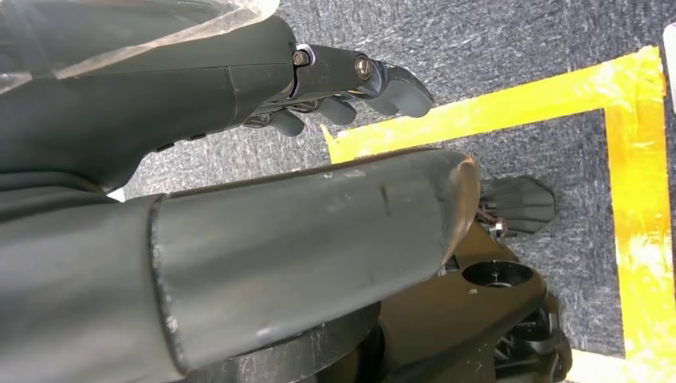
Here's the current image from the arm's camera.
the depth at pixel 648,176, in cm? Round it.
51 cm
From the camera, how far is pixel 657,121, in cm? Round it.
50 cm
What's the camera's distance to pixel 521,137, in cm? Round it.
60 cm
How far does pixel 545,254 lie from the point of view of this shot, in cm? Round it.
61 cm
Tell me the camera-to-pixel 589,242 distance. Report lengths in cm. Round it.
57 cm
